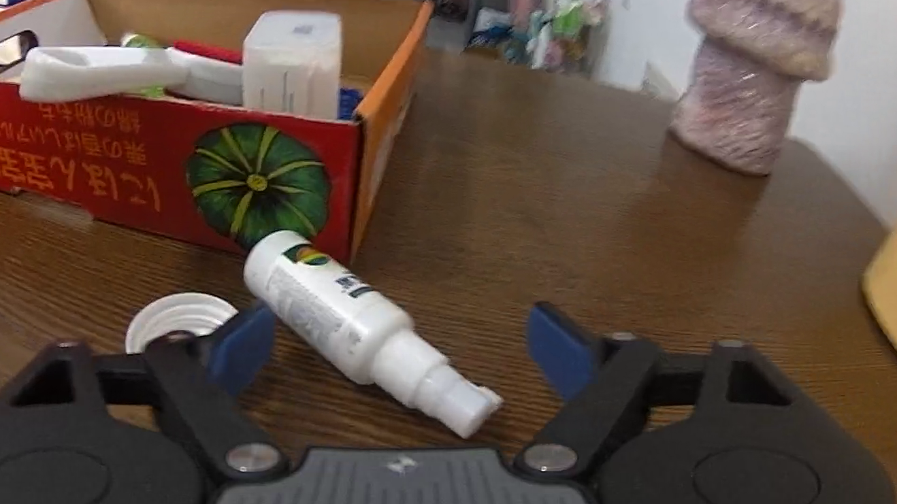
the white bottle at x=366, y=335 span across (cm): 2.7
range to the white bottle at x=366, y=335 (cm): 15.0
